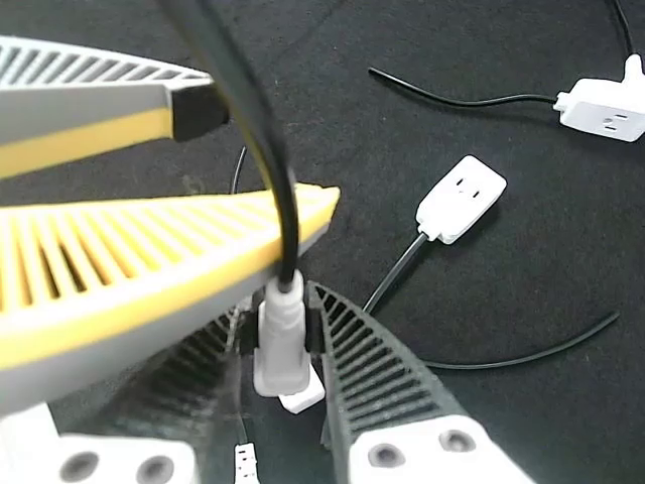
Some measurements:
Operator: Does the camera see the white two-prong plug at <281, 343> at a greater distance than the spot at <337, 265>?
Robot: no
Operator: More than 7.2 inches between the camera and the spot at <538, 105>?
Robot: yes
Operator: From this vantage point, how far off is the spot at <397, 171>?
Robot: approximately 11.9 inches
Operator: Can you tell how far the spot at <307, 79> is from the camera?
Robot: approximately 13.4 inches
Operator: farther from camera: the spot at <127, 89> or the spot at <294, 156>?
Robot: the spot at <294, 156>
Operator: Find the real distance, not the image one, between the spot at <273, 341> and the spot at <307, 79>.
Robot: approximately 10.5 inches
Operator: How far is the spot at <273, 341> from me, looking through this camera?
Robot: approximately 4.6 inches
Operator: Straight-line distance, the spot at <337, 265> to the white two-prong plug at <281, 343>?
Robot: approximately 6.4 inches
